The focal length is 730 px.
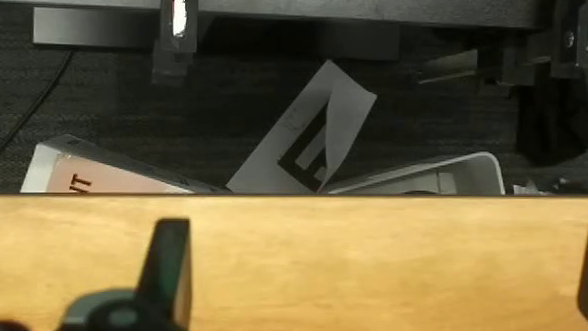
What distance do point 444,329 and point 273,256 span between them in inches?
5.32

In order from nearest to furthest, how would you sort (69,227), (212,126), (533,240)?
(69,227)
(533,240)
(212,126)

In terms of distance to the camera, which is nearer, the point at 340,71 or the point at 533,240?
the point at 533,240

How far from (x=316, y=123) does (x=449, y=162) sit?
25.2 centimetres

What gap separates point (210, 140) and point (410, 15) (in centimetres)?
79.4

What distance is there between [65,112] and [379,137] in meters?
0.56

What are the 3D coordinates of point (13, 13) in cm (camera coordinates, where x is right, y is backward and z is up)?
(-46.8, -119.4, 25.4)

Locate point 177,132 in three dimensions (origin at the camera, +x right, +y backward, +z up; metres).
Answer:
(-0.203, -1.260, 0.057)

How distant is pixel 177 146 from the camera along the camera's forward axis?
126.1cm

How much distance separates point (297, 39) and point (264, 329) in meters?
0.63

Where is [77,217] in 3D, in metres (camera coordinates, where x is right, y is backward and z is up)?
(-0.142, -0.472, -0.034)

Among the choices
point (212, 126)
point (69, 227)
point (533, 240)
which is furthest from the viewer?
point (212, 126)

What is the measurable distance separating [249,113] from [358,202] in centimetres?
78.9

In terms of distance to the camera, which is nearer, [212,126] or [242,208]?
[242,208]

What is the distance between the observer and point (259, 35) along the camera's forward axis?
1.06 m

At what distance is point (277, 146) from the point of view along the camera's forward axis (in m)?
1.28

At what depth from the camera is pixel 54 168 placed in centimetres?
91.8

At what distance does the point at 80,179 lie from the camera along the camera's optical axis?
0.92 m

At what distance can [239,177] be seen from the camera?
50.18 inches

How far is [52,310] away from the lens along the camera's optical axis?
1.557ft

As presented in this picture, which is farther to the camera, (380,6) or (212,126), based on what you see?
(212,126)

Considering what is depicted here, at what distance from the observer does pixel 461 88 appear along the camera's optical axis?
1.37m

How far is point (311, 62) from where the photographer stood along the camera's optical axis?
4.259ft
